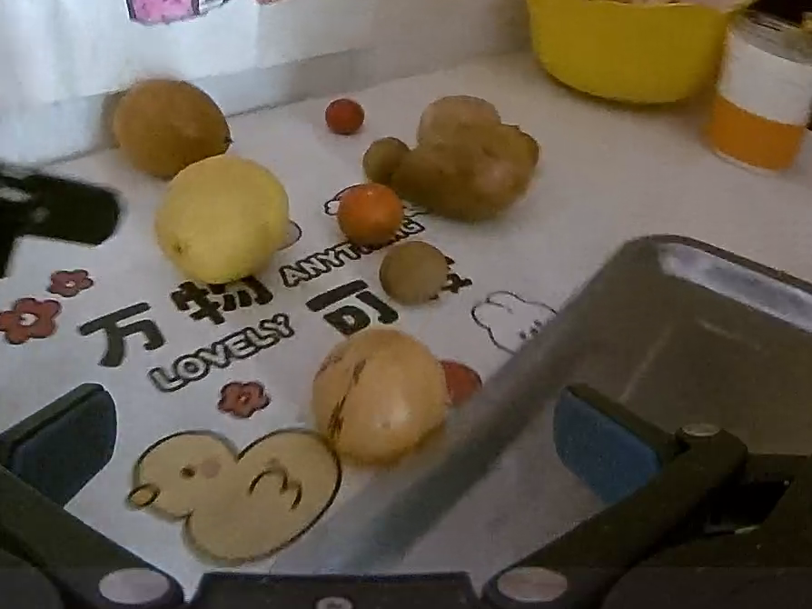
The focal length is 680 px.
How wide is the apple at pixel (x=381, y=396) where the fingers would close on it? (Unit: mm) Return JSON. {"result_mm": 46}
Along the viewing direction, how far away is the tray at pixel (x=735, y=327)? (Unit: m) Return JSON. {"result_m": 0.287}
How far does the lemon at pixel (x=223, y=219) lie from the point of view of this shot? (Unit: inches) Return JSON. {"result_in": 11.0}
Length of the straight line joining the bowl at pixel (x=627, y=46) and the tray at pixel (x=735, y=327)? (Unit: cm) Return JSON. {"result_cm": 24.9}
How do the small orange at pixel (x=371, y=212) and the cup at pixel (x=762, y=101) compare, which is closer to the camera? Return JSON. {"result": "small orange"}
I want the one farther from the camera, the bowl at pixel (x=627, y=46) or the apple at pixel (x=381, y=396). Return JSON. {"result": "bowl"}
